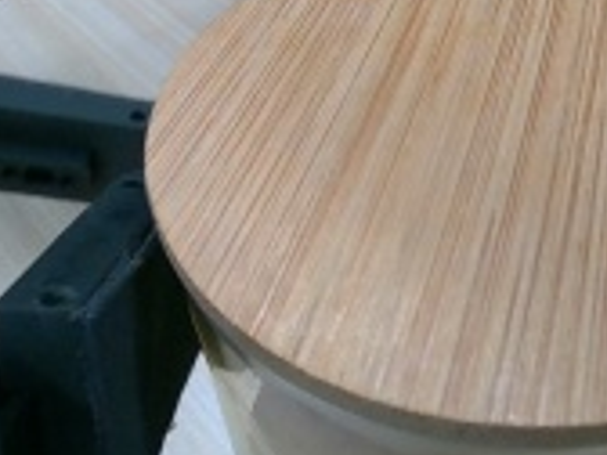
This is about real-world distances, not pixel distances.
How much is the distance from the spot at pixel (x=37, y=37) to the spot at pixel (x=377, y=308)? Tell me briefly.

I get 339mm.

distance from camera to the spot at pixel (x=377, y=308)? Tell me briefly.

The spot at pixel (x=377, y=308) sits about 63mm away.

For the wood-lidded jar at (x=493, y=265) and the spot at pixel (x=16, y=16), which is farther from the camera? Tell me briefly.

That would be the spot at pixel (x=16, y=16).

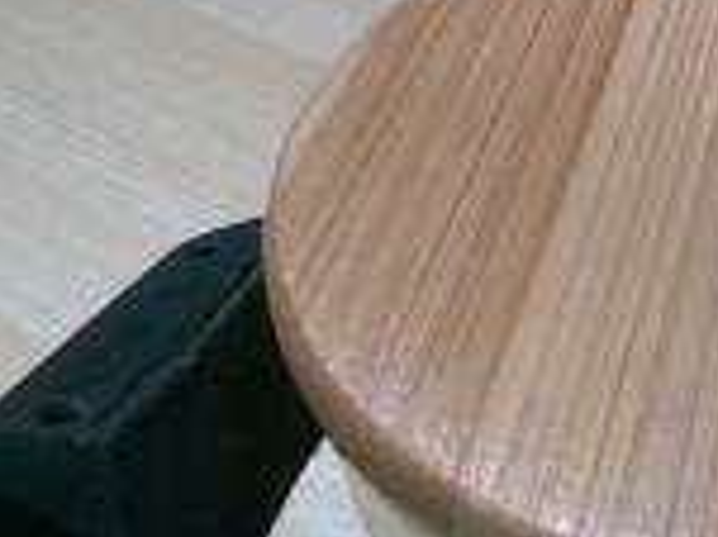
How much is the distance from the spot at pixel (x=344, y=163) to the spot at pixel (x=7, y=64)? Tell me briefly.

I get 233mm.

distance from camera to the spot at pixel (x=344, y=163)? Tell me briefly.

The spot at pixel (x=344, y=163) sits about 82mm away.

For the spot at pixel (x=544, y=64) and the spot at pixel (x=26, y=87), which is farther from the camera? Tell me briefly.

That would be the spot at pixel (x=26, y=87).

